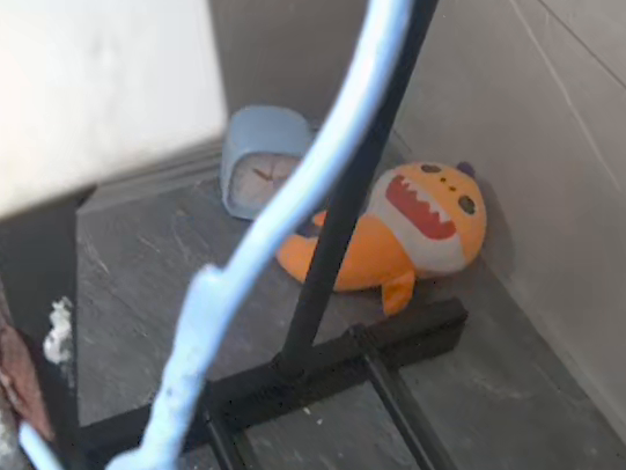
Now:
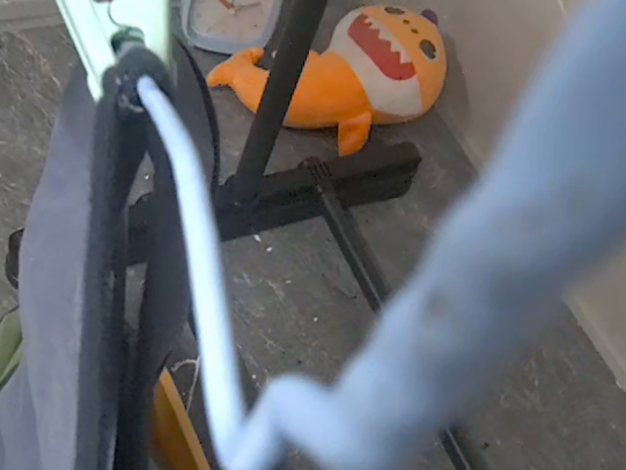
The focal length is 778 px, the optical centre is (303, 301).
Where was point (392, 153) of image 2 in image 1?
[438, 311]
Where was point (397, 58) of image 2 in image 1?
[436, 218]
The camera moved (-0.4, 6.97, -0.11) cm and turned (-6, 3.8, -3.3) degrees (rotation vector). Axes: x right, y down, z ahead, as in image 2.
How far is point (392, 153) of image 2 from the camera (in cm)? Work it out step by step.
Match in image 1: (438, 311)
Lens distortion: small, but non-square pixels can throw off triangulation
Estimated depth ≈ 74.0 cm
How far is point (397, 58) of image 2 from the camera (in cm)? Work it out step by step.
Match in image 1: (436, 218)
Lens distortion: small, but non-square pixels can throw off triangulation
Estimated depth ≈ 73.2 cm
